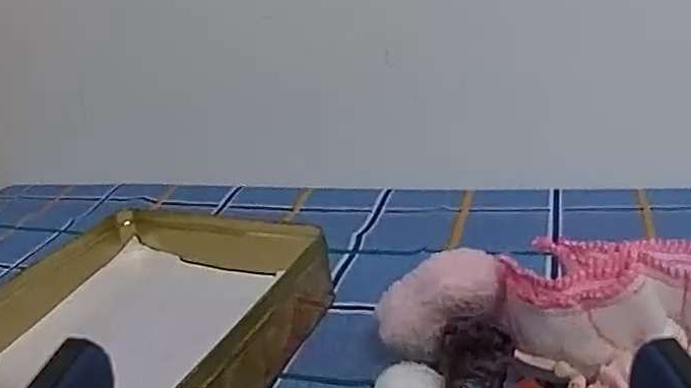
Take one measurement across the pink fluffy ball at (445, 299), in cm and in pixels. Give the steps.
Physical size ~ 7.4 cm
Edge pixels: (381, 342), (500, 263)
Size in pixels = sqrt((500 - 381)**2 + (342 - 263)**2) = 143 px
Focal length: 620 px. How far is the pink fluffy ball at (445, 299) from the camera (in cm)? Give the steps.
Depth = focal length * physical size / size in pixels = 620 * 7.4 / 143 = 32.1 cm
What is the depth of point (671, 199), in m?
0.50
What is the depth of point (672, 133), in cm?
51.0
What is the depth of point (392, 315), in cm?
31.1
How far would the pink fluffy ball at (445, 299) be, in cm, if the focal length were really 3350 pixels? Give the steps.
Depth = focal length * physical size / size in pixels = 3350 * 7.4 / 143 = 173.4 cm
